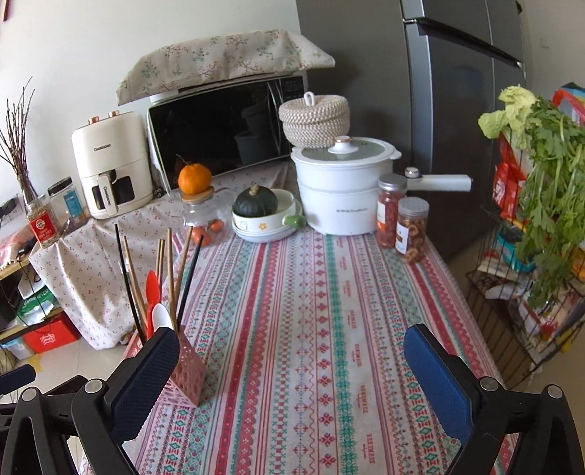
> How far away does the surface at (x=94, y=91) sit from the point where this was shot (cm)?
About 65.9cm from the camera.
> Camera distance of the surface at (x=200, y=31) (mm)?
I'd say 738mm.
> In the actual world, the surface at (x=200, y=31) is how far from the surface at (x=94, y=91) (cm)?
It's about 45.7cm.
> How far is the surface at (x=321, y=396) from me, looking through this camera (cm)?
The camera is 31.3cm from the surface at (x=321, y=396).
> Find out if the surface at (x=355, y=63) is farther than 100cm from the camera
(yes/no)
no
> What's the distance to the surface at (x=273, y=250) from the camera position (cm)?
About 61.1cm.
